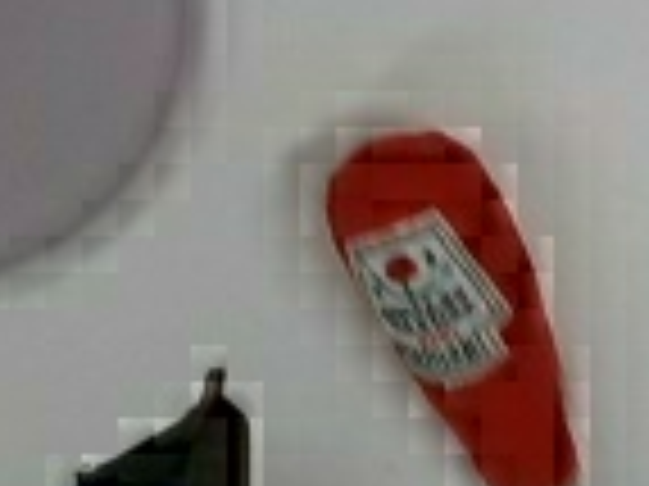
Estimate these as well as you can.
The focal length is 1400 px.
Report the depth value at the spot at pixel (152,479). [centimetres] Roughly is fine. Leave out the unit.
13

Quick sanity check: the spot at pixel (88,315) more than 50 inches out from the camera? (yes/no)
no

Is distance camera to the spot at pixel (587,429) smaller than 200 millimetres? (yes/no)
no

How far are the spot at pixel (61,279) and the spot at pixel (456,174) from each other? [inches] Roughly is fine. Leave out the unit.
7

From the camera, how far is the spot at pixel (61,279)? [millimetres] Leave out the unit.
608

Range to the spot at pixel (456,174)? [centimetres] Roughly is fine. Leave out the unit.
59

